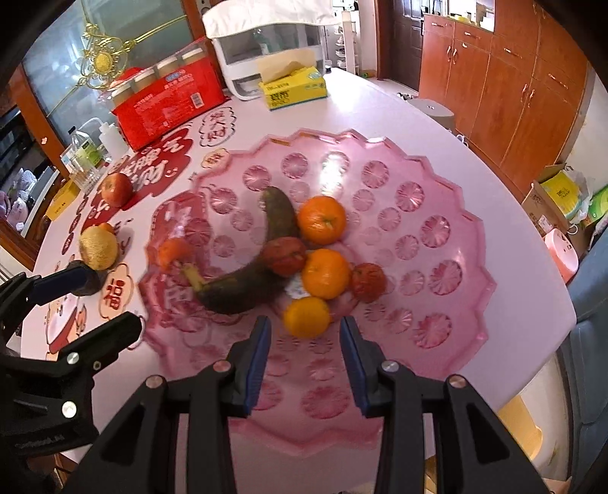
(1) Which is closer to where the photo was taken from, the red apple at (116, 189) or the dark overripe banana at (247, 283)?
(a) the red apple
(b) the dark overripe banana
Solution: (b) the dark overripe banana
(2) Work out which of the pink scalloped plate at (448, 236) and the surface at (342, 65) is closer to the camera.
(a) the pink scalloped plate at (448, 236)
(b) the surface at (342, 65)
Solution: (a) the pink scalloped plate at (448, 236)
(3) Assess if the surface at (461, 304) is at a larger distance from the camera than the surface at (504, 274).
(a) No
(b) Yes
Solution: (a) No
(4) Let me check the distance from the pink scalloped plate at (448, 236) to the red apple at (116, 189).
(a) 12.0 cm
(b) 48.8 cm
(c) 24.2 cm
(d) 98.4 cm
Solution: (b) 48.8 cm
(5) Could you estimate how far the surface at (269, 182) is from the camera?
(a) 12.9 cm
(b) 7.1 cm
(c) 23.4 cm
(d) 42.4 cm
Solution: (c) 23.4 cm
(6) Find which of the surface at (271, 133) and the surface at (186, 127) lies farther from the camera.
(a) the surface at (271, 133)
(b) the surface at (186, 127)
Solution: (b) the surface at (186, 127)
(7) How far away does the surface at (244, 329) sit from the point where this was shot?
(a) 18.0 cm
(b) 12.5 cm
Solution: (a) 18.0 cm
